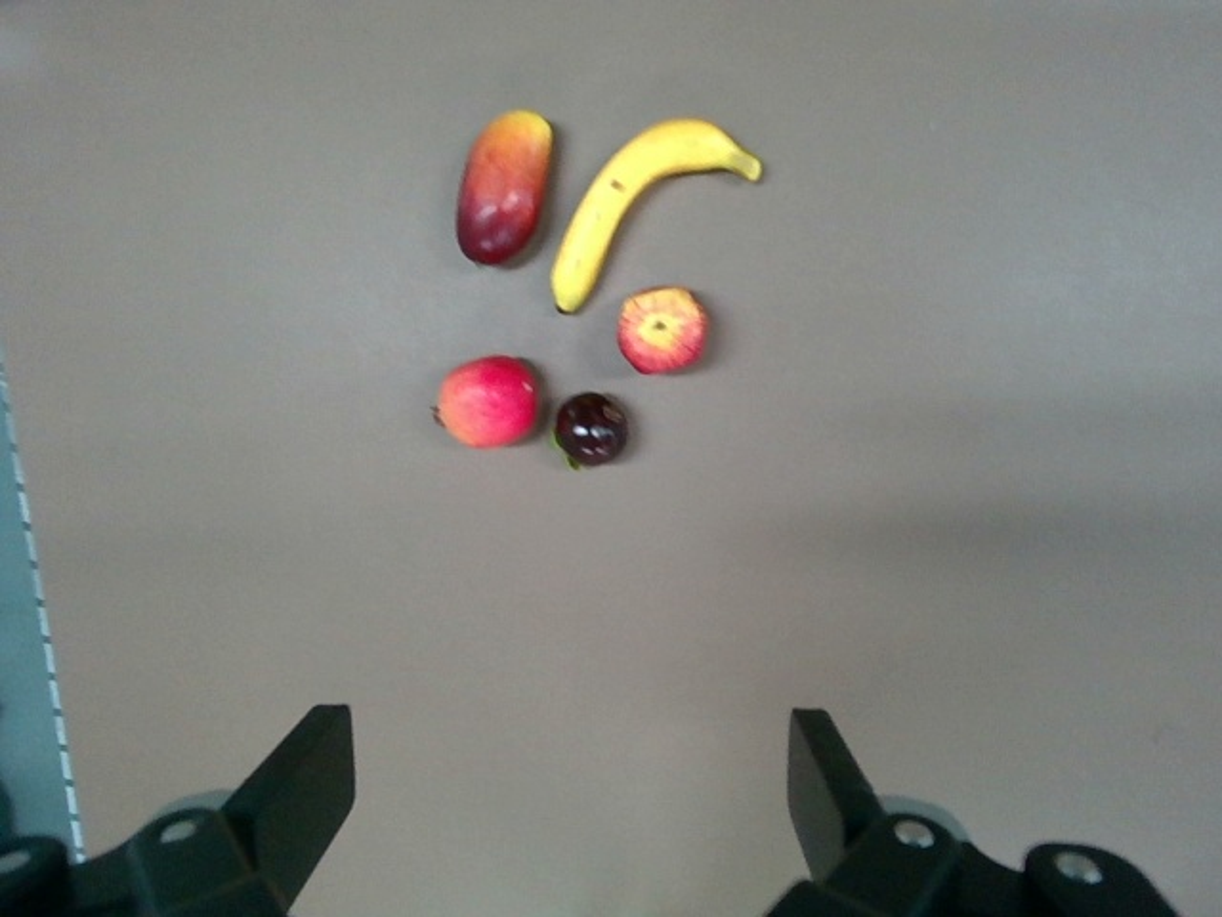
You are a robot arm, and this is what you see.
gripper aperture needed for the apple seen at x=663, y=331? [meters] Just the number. 0.067
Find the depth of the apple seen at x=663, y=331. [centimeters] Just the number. 55.4
